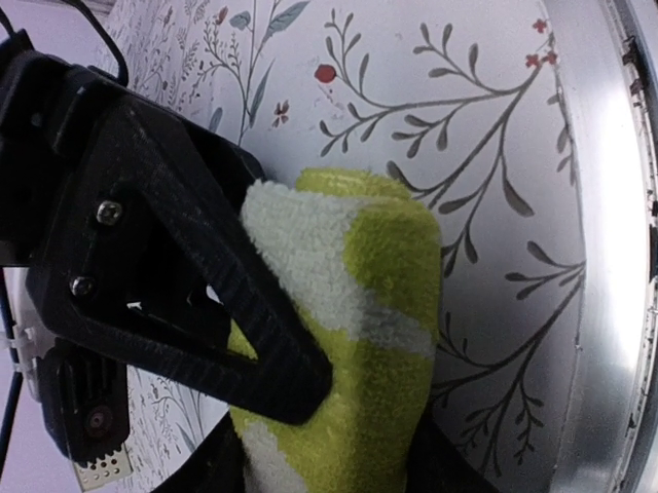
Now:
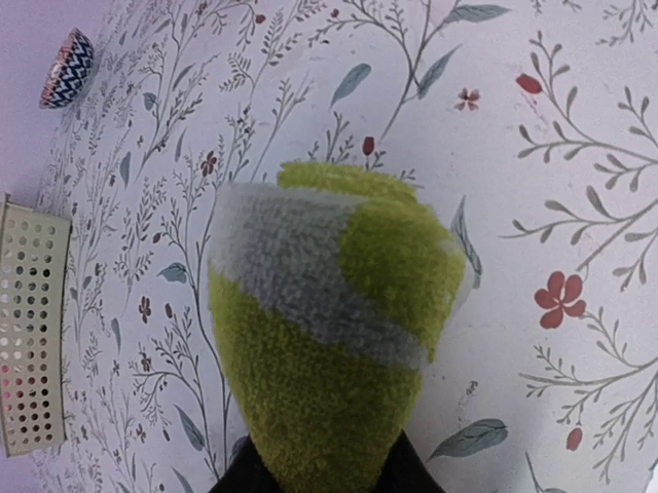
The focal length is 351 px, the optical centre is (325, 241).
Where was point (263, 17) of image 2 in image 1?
[166, 84]
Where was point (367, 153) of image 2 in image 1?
hidden
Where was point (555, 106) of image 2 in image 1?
[349, 86]
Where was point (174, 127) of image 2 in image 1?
hidden
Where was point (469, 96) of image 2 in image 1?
[281, 109]
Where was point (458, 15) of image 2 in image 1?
[272, 30]
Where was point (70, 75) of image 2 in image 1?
hidden
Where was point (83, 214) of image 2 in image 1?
hidden
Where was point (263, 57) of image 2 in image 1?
hidden
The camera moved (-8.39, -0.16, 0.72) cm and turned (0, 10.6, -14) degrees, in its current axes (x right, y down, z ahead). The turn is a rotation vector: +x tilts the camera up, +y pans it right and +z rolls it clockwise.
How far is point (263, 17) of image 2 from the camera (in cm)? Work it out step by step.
Same point in image 1: (166, 84)
Lens distortion: too large to triangulate
Depth by eye ≈ 19.2 cm
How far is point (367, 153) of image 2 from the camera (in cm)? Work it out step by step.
Same point in image 1: hidden, so can't triangulate
Depth by eye ≈ 14.0 cm
